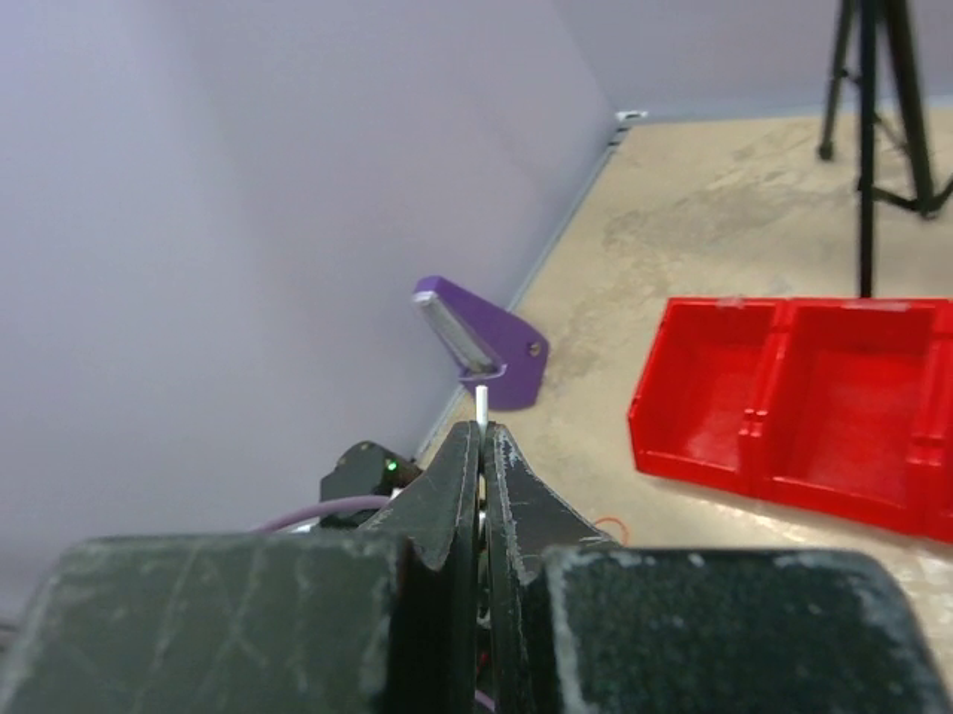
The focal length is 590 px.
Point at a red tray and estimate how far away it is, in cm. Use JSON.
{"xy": [812, 405], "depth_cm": 54.9}
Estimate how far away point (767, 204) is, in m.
0.696
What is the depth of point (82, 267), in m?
0.593
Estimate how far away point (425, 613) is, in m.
0.047
